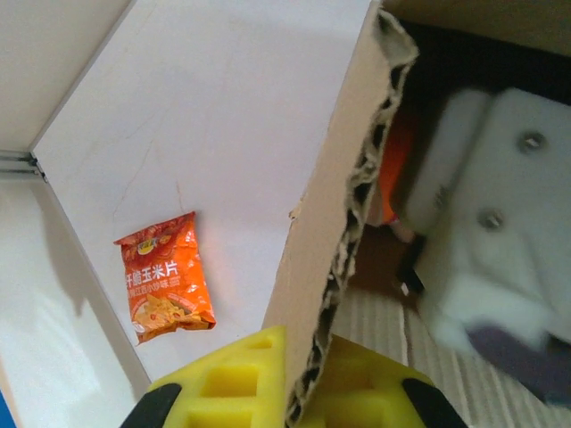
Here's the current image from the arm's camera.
How far back from the lens is the point at (122, 313) in centimetres? Just the number. 49.5
What depth does the camera see the orange snack packet located at (165, 277) at in centimetres? Just the number. 39.8
For the log: distance between the orange snack packet located at (165, 277) and the white worktop located at (223, 107) in centimetres? Just the number. 20.5
